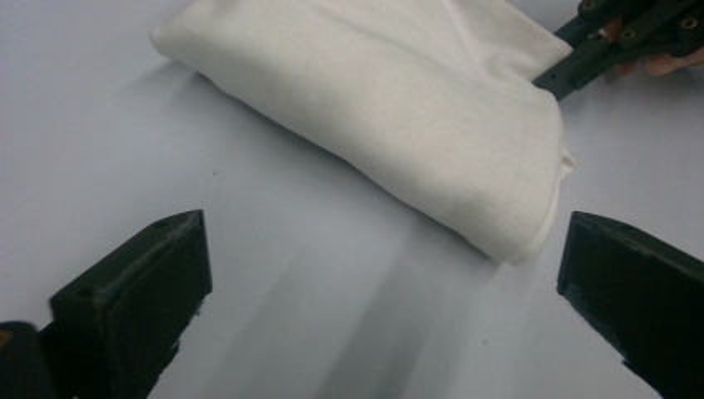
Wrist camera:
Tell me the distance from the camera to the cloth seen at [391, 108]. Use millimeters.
137 mm
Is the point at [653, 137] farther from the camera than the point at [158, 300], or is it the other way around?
the point at [653, 137]
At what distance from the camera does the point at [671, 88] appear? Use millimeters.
242 mm
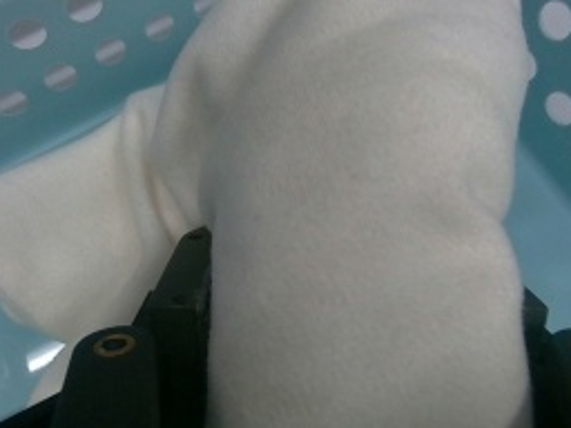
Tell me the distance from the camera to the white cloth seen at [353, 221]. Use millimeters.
70 mm
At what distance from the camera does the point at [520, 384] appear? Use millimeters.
63 mm
